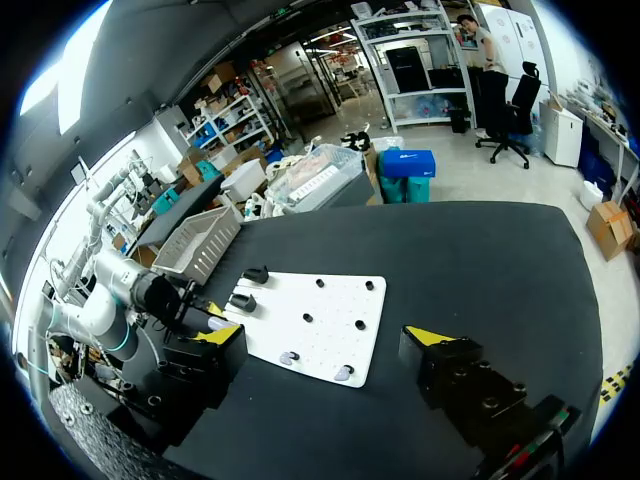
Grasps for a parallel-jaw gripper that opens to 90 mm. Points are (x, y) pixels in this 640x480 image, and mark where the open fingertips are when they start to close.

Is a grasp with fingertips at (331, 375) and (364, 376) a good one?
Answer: Yes

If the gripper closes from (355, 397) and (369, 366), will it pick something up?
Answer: No

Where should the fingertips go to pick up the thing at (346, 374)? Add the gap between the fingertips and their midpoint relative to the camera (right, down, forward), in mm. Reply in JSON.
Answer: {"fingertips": [[339, 391], [354, 361]], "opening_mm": 41, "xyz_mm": [27, 147, 215]}

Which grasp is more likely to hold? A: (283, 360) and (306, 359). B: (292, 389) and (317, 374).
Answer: A

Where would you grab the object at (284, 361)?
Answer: [[282, 346], [307, 377]]

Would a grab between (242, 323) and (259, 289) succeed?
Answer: Yes

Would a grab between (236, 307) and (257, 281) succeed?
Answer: No

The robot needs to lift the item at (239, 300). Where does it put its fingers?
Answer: [[237, 320], [258, 292]]

